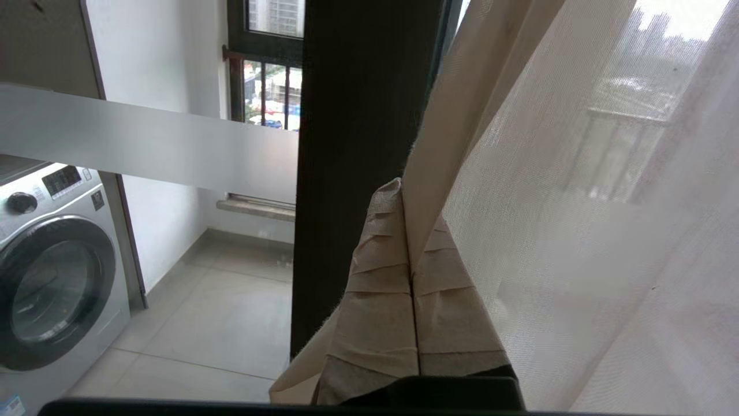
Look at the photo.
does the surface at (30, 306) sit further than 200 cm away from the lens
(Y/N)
N
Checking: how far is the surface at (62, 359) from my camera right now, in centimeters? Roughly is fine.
I'd estimate 126 cm.
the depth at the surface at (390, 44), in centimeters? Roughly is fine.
Roughly 25 cm from the viewpoint.
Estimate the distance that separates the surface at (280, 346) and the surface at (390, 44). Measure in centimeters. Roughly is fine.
Somewhere around 159 cm.
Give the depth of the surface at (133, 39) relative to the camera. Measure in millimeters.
Its depth is about 1340 mm.
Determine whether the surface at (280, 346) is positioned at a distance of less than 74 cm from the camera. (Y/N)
N
